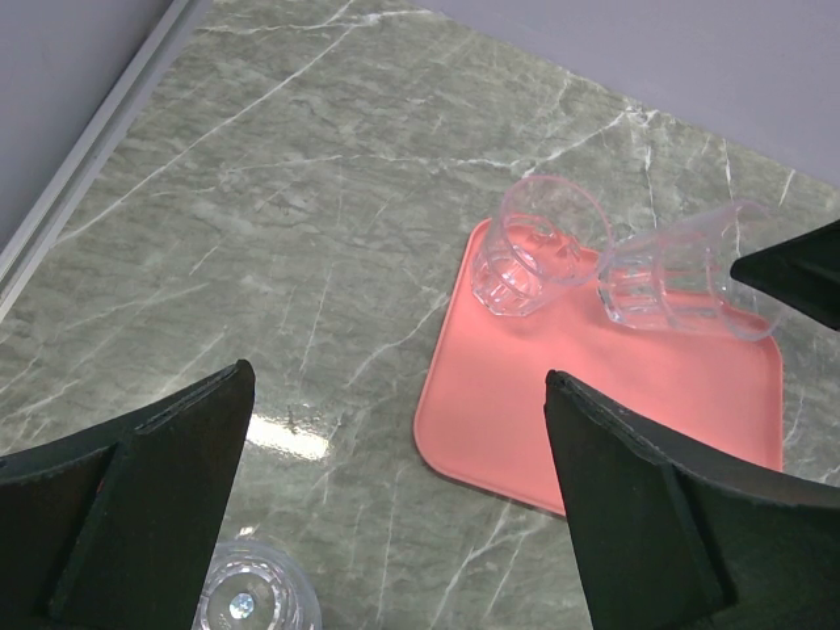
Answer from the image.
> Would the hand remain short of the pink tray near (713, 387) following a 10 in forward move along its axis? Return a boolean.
False
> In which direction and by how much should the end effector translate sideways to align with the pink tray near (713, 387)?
26.0 cm to the right.
